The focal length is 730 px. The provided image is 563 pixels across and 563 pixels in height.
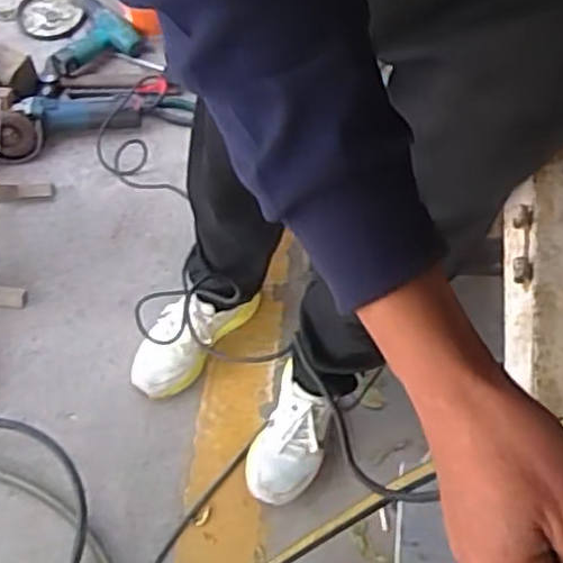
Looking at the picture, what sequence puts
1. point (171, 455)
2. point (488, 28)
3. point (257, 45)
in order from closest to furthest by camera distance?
point (257, 45), point (488, 28), point (171, 455)

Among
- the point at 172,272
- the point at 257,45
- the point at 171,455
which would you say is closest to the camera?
the point at 257,45

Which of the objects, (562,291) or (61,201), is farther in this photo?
(61,201)

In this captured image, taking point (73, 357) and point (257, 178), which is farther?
point (73, 357)

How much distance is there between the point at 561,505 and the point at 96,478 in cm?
88.9

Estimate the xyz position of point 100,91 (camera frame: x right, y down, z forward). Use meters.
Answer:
(-0.357, -0.372, 1.422)

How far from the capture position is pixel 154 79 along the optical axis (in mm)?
1441

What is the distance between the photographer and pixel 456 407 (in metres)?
0.325

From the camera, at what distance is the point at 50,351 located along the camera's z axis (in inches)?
46.78

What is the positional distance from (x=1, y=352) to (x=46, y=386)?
10.1 centimetres

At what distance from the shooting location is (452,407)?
32.6cm

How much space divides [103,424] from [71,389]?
83mm

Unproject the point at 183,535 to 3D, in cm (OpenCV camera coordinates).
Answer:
(-14.6, 37.8, 107.3)

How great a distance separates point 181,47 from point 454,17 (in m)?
0.254

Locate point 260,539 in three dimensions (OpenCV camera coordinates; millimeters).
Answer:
(-33, 387, 1083)

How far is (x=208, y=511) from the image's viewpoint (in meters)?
1.098

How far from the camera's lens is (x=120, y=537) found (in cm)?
105.8

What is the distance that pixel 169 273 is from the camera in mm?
1303

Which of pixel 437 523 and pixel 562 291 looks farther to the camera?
pixel 437 523

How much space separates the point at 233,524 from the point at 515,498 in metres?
0.844

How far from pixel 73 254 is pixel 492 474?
1.085 m

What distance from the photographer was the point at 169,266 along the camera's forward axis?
1.308 meters

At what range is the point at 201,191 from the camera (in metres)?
0.897
